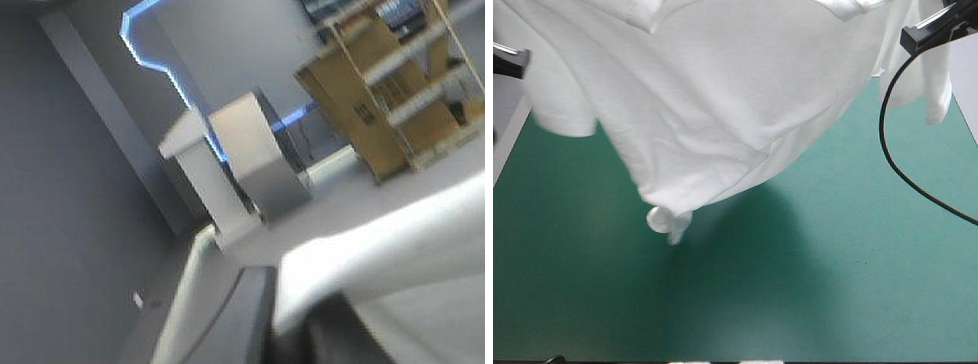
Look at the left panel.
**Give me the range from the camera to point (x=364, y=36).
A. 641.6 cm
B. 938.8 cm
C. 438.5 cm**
C

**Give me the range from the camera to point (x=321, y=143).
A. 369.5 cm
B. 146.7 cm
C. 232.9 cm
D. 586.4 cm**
D

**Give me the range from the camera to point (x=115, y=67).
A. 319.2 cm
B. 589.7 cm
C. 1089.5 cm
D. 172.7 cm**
B

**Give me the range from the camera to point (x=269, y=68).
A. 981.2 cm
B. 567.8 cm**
B

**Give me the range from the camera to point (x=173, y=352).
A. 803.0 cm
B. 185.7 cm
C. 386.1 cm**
C

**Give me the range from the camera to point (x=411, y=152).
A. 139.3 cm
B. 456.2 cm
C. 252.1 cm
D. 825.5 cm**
B

